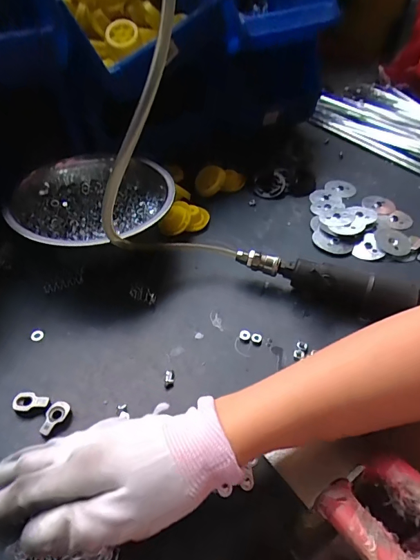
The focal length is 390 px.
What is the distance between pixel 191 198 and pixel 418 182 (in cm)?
36.3

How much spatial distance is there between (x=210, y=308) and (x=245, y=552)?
0.763 ft

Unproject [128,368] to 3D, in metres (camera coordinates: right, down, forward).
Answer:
(-0.077, 0.083, 0.368)

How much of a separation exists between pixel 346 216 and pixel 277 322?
20.5 centimetres

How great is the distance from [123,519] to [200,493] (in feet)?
0.152

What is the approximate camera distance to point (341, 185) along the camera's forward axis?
597 mm

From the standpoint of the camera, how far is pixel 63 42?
1.437 ft

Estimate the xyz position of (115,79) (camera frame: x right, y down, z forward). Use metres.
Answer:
(-0.111, -0.237, 0.461)

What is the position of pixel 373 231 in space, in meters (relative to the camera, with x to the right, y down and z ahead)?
(0.211, -0.062, 0.505)

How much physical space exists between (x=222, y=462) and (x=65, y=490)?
9.3 cm

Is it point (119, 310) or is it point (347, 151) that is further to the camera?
point (347, 151)

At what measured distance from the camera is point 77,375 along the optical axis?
1.190 ft

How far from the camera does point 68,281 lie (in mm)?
431

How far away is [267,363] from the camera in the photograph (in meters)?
0.380

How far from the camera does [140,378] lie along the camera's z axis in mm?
360

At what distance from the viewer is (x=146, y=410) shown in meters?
0.339

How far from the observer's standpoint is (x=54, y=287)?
1.403ft

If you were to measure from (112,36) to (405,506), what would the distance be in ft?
2.027

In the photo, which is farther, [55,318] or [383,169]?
[383,169]

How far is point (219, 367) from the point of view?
377 millimetres

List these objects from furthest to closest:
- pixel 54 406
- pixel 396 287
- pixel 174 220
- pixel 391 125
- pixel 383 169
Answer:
pixel 391 125 > pixel 383 169 > pixel 174 220 > pixel 396 287 > pixel 54 406

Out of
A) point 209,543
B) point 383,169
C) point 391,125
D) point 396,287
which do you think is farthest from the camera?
point 391,125

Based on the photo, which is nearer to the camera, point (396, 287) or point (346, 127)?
point (396, 287)
